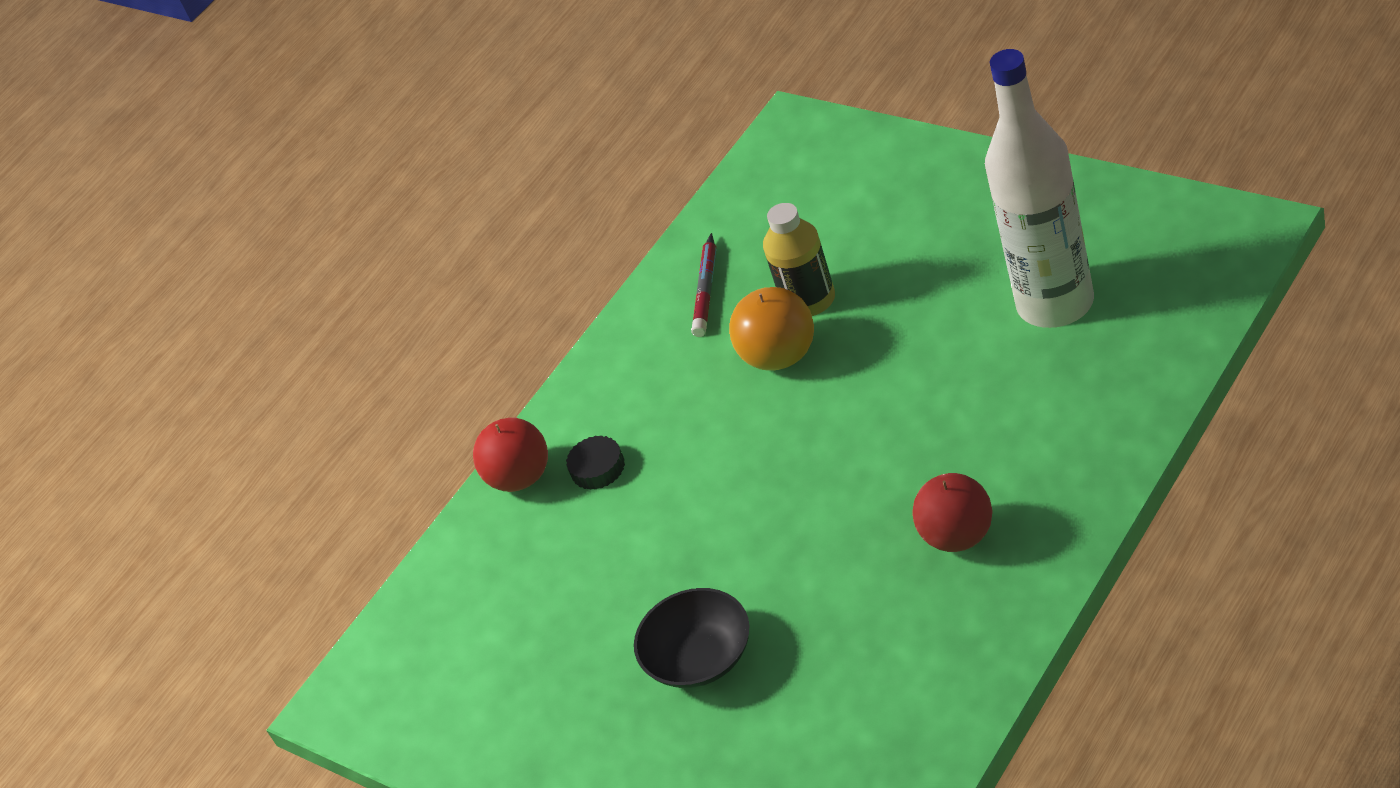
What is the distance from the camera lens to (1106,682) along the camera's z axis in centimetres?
283.5

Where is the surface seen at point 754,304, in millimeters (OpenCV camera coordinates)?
(53, -86, 2181)

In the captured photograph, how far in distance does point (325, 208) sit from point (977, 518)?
7.096 feet

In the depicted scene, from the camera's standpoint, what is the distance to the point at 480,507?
219.6 cm

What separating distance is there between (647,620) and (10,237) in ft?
7.98

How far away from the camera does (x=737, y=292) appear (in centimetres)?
231.0

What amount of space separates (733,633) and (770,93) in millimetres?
1939

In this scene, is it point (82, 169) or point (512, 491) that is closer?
point (512, 491)

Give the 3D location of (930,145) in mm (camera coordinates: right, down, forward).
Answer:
(244, -263, 2388)

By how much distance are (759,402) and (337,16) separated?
233.5 centimetres

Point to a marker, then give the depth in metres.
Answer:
(704,288), 2.306 metres

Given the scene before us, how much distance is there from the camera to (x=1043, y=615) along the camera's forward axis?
6.362ft

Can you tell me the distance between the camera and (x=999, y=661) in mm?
1918

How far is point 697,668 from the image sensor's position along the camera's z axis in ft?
6.53

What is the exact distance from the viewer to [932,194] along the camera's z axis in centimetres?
233.6

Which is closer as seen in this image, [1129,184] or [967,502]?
[967,502]

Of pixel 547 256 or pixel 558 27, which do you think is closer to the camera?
pixel 547 256

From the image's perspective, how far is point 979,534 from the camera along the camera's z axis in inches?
77.90

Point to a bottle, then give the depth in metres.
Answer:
(1035, 205), 2.051 metres
